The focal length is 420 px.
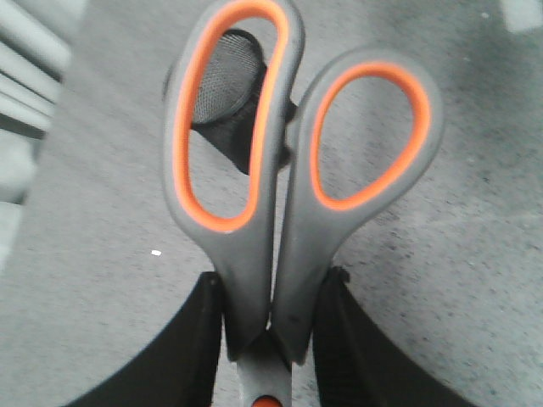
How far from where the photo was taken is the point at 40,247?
47.9cm

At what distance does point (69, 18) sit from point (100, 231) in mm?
419

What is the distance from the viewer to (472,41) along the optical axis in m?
0.351

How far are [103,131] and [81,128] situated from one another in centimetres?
4.3

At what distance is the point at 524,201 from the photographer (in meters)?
0.283

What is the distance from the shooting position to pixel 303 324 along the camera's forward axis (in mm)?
119

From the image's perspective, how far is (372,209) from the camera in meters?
0.115

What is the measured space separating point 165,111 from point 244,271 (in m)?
0.051

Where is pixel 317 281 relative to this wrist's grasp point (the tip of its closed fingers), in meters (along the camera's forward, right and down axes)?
(0.000, 0.013, -0.007)

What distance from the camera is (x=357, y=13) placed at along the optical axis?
419mm

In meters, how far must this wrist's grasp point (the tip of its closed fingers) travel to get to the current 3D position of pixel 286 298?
0.005

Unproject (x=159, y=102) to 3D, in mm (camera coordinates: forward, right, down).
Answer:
(495, -132, -100)

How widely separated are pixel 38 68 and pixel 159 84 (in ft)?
0.830

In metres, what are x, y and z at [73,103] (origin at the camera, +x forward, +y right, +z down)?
(0.573, -0.270, -0.114)

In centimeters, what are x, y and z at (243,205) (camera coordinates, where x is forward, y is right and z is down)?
(38.2, -2.7, 1.7)

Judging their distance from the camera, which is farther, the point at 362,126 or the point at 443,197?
the point at 362,126

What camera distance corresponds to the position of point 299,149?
4.54 inches

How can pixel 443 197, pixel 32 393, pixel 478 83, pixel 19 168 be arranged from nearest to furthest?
pixel 443 197, pixel 478 83, pixel 32 393, pixel 19 168

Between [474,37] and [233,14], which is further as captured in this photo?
[474,37]

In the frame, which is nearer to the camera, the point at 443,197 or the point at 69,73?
the point at 443,197

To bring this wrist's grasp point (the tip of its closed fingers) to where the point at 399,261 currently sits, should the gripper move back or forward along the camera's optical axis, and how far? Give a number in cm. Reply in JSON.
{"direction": "forward", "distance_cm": 18.7}

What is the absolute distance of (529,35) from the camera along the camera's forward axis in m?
0.330

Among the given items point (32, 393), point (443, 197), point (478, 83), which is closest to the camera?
point (443, 197)

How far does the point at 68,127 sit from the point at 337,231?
0.532 metres

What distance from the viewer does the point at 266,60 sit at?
446mm

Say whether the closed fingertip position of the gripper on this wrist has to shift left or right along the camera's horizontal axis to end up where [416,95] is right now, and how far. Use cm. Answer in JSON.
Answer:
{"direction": "right", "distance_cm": 4.0}

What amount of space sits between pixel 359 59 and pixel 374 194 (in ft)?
0.122
